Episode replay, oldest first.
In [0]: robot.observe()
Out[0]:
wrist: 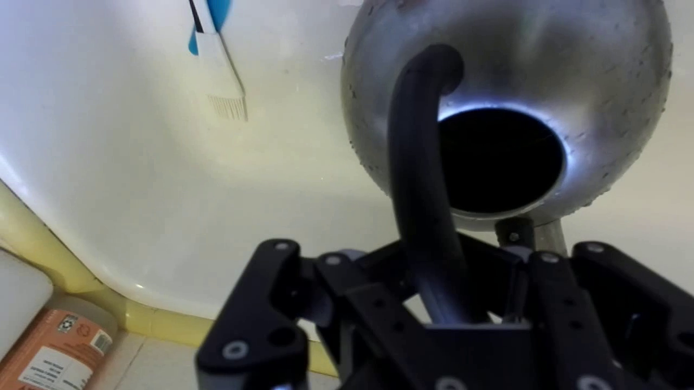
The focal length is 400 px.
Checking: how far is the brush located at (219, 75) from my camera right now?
35.2 centimetres
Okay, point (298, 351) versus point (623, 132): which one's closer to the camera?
point (298, 351)
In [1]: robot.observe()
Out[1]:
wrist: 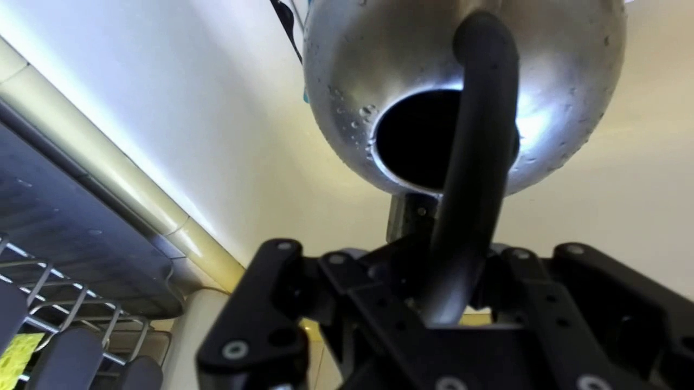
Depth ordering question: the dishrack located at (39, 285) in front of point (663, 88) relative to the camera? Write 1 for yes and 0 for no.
1
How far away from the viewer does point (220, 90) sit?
36.4 centimetres
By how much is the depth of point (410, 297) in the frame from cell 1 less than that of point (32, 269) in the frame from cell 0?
21.9 centimetres
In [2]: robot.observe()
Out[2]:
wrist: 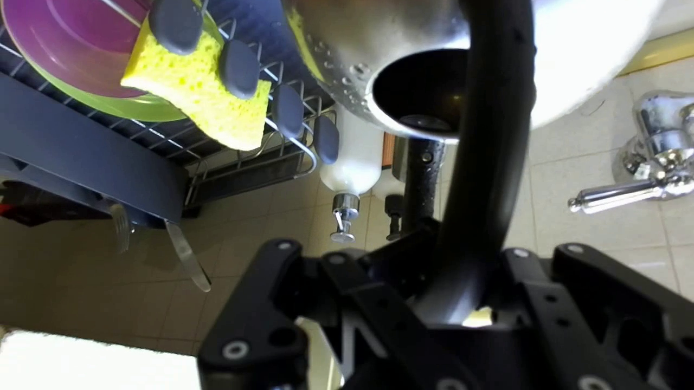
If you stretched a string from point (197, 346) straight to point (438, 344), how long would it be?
68.6 centimetres
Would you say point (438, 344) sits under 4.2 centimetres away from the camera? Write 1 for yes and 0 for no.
0
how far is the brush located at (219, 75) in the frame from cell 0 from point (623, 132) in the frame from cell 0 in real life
30.5 centimetres
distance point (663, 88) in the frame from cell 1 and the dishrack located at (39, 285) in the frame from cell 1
50.9 centimetres
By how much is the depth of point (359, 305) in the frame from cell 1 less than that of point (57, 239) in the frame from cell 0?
22.5 centimetres
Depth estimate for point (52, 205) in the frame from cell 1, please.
28.2 centimetres
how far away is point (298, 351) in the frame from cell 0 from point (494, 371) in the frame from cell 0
4.2 centimetres
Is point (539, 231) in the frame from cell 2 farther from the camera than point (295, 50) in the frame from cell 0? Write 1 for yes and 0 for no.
1
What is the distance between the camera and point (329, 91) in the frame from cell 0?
34.4 centimetres
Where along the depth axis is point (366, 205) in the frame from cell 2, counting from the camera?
57.3 centimetres
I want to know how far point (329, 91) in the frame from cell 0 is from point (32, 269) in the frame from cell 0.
28.0 centimetres
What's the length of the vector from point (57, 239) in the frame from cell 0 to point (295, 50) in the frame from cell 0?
24.6 centimetres
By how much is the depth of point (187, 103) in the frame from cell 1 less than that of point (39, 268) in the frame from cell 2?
78.3 centimetres
